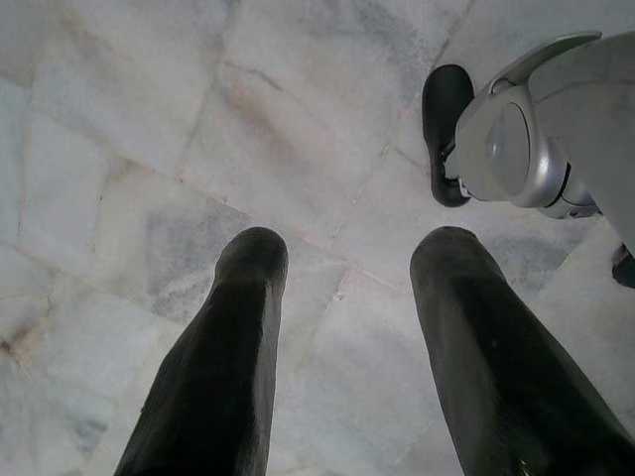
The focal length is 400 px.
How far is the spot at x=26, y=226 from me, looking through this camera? 0.661 m
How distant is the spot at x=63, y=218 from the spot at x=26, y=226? 0.073 m
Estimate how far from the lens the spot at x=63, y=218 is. 0.648 m
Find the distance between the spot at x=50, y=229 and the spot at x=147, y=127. 0.256 m
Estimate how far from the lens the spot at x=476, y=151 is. 0.296 m
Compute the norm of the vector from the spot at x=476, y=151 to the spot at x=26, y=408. 0.948 m
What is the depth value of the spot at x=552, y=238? 0.575 m
